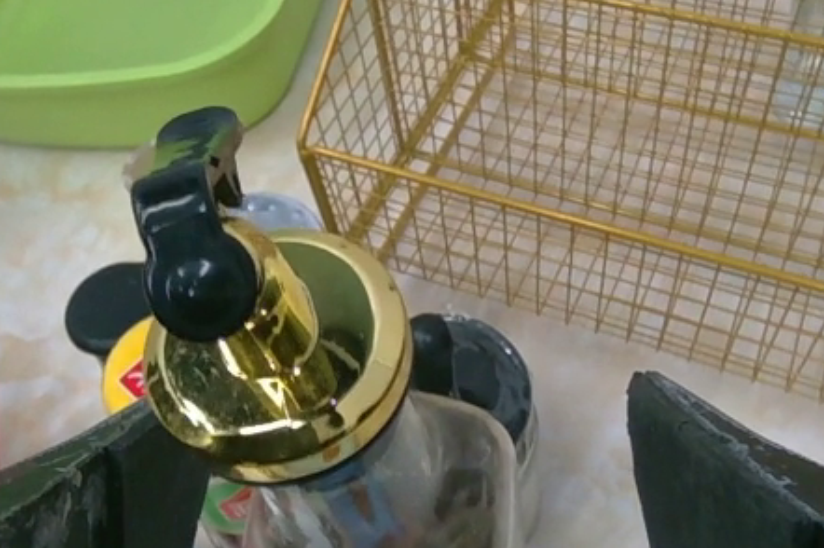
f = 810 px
Swinging the camera right or left would put the gold pourer farther from the centre of view. Which is it? Answer: right
Tapping the basket at (554, 153) on its left edge sends it which way, away from the centre or toward the centre of the image? Answer: away from the centre
